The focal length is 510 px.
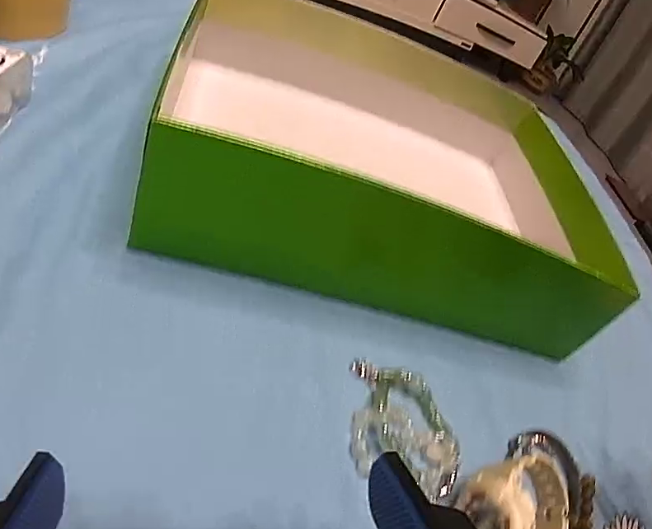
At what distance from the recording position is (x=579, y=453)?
0.862 ft

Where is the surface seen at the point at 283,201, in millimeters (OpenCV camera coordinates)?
(-17, -25, 203)

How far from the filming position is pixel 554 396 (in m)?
0.28

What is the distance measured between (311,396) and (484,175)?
287 millimetres

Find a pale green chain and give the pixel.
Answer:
[401, 426]

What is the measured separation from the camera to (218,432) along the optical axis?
181 millimetres

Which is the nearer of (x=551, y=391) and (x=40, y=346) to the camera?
(x=40, y=346)

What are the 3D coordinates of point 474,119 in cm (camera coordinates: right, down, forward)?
(12.7, -12.1, 40.0)

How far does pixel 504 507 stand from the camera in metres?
0.17

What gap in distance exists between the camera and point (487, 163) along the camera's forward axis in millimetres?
431

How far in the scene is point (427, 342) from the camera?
10.27 inches

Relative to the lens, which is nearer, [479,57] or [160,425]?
[160,425]

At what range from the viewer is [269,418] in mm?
195

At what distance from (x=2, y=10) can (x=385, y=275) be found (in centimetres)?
32.3

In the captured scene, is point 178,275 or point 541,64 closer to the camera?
point 178,275

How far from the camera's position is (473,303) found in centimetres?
25.5

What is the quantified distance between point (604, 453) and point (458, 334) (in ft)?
0.43

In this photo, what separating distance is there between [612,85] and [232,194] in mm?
2822

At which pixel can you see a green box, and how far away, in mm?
(380,232), 217 mm
